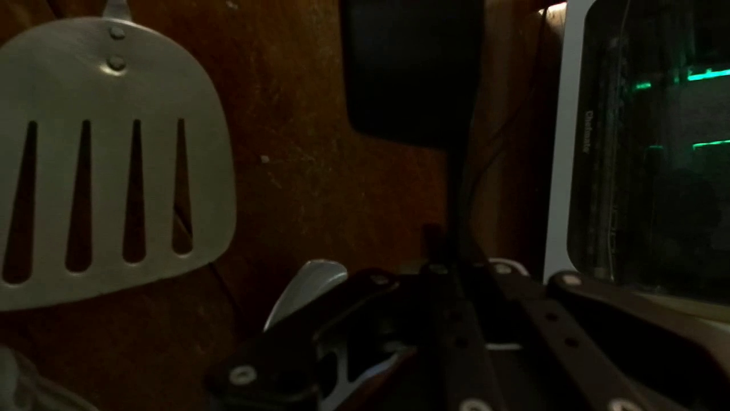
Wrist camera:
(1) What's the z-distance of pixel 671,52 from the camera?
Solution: Around 13.6 in
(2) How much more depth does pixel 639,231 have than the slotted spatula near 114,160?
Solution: Around 8.4 in
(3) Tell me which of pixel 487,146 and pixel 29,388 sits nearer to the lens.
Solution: Pixel 29,388
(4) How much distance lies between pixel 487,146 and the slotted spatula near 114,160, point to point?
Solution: Around 10.8 in
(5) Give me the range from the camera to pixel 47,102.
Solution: Around 4.7 in
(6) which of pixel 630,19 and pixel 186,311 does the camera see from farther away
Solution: Pixel 630,19
